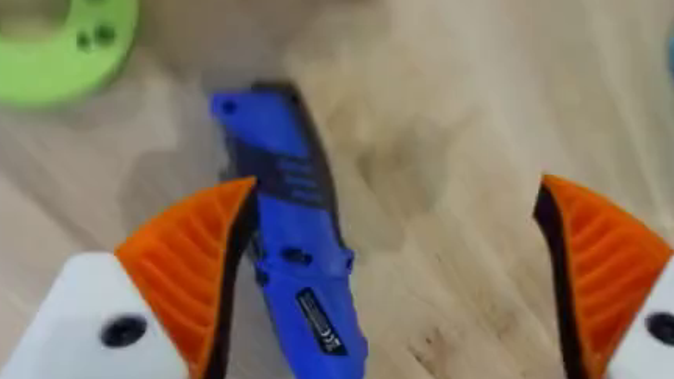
Query: How far is the point at (145,219) from the point at (292,264) in meters? A rough figure will do.
Result: 0.08 m.
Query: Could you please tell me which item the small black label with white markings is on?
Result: On the blue tool
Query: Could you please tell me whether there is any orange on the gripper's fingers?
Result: Yes, the gripper's fingers have orange on them.
Query: Report the depth value at the point at (292,264). Use meters. A rough figure will do.
Result: 0.31 m.
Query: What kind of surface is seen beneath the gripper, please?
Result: A light wooden surface
